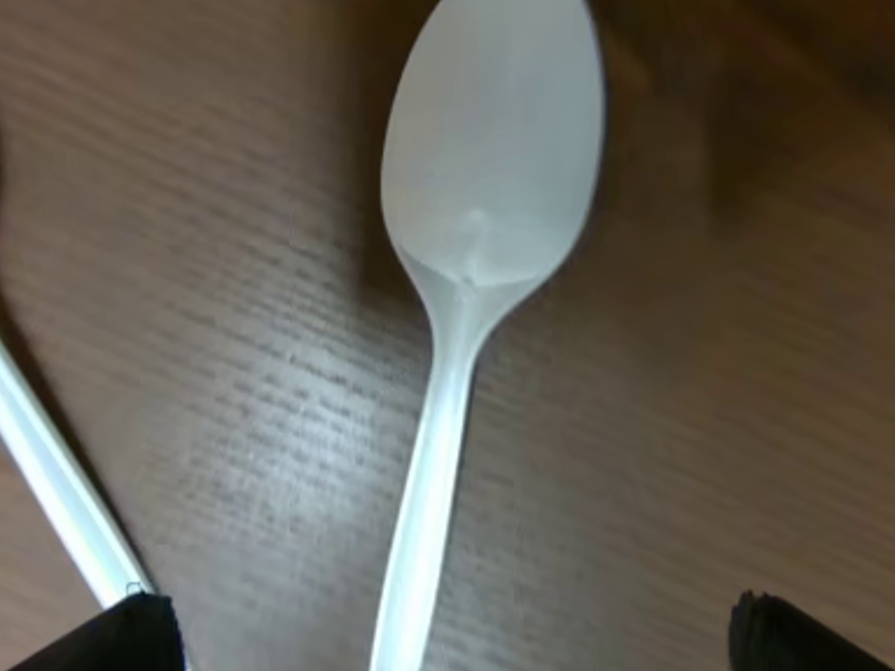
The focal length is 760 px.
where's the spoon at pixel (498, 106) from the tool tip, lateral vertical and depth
right: 1.0 cm / up: 5.5 cm / forward: 6.8 cm
